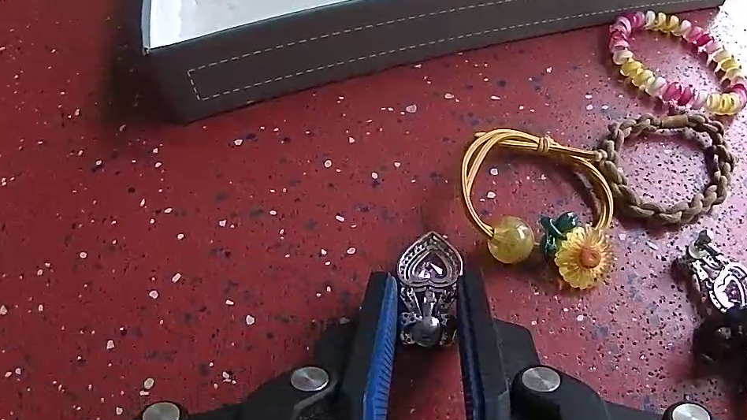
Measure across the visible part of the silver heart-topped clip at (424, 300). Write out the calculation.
Physical size ≈ 3.2 cm
Edges: (420, 347), (432, 232)
Size in the image = √((432 - 420)² + (347 - 232)²) = 116 px
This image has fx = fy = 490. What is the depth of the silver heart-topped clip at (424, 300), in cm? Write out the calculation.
Distance = focal length × physical size / size in the image = 490 × 3.2 / 116 = 13.5 cm
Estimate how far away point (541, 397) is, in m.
0.071
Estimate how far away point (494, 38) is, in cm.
19.6
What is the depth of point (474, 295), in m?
0.104
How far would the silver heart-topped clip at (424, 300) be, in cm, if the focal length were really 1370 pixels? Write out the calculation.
Distance = focal length × physical size / size in the image = 1370 × 3.2 / 116 = 37.8 cm
